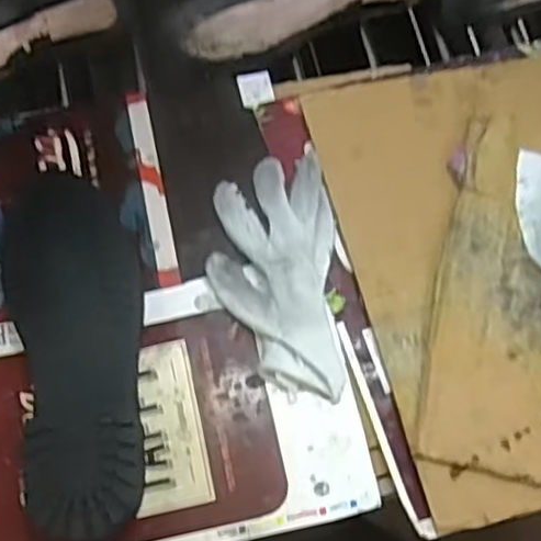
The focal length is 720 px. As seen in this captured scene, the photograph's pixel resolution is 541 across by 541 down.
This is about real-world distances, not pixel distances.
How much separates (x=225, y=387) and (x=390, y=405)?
0.344 feet

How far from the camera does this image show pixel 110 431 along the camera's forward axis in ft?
1.411

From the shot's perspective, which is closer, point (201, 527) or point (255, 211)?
point (201, 527)

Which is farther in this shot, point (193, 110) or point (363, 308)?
point (193, 110)

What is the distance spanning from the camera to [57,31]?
59.1 centimetres

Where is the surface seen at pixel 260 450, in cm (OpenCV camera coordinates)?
(-0.6, 11.1, 43.7)

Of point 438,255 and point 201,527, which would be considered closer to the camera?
point 201,527

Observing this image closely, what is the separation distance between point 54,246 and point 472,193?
0.285 m

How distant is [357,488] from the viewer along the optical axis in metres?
0.428

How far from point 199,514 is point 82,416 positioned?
0.092 m

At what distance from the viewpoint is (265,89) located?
0.560 m

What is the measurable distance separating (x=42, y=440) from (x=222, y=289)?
147 millimetres

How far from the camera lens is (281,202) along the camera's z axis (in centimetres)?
50.1

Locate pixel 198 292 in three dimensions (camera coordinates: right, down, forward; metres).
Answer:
(-0.048, 0.015, 0.486)

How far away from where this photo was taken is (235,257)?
494mm

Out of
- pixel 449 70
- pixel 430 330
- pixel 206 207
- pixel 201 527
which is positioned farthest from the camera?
pixel 449 70

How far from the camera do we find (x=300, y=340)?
457 millimetres

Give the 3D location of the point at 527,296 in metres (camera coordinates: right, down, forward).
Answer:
(0.169, 0.018, 0.476)

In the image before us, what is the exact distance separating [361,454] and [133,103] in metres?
0.307

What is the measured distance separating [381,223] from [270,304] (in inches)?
3.87

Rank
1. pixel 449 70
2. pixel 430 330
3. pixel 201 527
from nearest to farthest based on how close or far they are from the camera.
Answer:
pixel 201 527
pixel 430 330
pixel 449 70

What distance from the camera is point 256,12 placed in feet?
1.890

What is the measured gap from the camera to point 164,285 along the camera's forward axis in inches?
19.24
